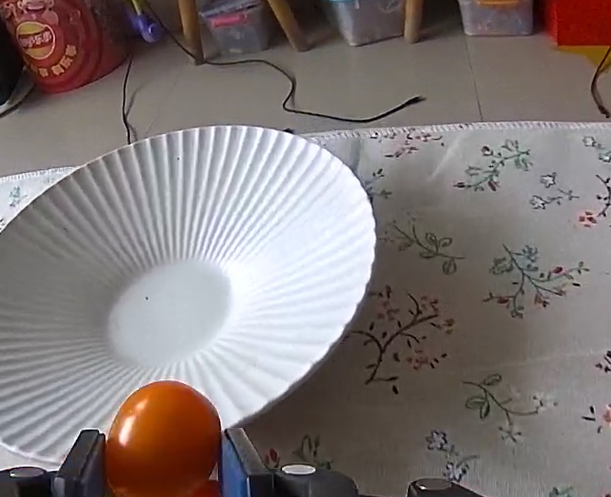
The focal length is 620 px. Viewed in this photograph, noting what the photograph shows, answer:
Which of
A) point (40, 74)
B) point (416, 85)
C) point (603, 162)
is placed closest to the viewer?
point (603, 162)

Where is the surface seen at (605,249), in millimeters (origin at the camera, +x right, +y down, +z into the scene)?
(152, -2, 285)

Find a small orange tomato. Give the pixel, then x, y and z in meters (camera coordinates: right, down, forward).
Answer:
[164, 444], at (-0.031, 0.044, 0.131)

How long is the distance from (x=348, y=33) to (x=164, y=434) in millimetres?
1124

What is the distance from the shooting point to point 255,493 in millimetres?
97

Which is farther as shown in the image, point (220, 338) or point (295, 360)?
point (220, 338)

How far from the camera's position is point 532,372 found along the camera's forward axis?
24.5 centimetres

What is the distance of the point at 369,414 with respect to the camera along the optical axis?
24.0cm

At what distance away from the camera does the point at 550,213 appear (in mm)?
308

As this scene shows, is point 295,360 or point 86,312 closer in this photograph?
point 295,360

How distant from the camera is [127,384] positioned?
0.844 ft

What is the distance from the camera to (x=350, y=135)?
1.229 ft

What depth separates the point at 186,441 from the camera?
0.133m

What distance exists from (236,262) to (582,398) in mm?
175

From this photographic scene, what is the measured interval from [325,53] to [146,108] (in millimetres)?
362

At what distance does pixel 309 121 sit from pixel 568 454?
0.851 meters

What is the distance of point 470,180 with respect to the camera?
33.1 centimetres

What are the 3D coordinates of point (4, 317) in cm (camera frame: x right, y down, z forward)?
(-14.8, 3.3, 28.0)
